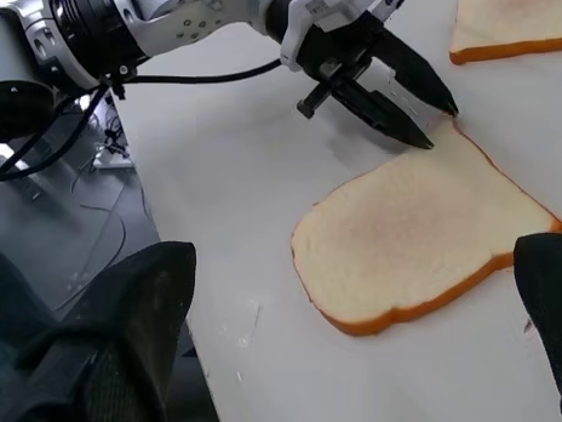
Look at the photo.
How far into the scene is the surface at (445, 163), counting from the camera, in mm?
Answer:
309 mm
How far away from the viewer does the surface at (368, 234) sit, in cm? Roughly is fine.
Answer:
30 cm
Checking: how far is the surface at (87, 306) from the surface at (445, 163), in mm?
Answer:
278 mm
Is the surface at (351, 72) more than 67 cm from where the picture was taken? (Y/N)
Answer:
N
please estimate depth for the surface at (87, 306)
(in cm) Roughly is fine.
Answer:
7 cm
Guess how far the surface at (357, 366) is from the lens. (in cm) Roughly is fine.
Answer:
25 cm
